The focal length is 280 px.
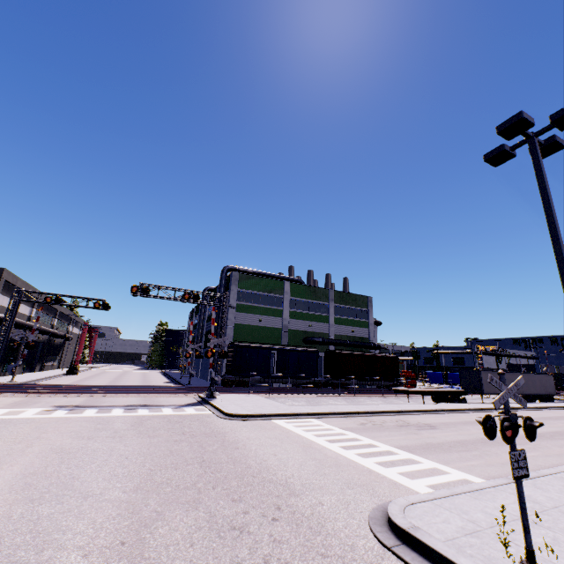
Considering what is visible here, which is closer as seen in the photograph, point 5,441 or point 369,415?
point 5,441

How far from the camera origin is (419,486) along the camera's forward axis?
26.7ft

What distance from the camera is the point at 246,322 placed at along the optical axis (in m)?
38.2

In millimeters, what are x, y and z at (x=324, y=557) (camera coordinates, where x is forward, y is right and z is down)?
(4883, 740, 4768)

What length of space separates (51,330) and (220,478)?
4709 cm

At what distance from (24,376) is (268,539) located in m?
43.0

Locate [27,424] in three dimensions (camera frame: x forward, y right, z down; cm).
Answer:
(1287, -1160, 649)

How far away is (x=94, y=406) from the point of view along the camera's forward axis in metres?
18.1

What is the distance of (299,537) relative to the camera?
5.43m

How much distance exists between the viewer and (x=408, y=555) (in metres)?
4.93

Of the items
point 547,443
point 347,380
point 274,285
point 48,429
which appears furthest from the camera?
point 274,285

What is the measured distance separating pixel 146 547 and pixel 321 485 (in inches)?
184

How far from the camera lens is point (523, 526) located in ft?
14.7

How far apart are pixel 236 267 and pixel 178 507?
3499 centimetres

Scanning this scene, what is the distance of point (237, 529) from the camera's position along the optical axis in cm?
558

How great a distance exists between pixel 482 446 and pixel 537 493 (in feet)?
21.5

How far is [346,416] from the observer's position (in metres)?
18.9

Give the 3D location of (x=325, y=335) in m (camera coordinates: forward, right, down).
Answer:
(43.25, 6.69, 8.18)

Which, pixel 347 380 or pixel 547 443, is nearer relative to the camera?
pixel 547 443

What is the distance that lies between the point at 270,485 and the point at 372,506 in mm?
2641

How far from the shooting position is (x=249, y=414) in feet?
54.6

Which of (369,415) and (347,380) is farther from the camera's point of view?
(347,380)

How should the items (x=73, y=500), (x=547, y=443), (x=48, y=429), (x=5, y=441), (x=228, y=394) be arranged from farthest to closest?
1. (x=228, y=394)
2. (x=547, y=443)
3. (x=48, y=429)
4. (x=5, y=441)
5. (x=73, y=500)
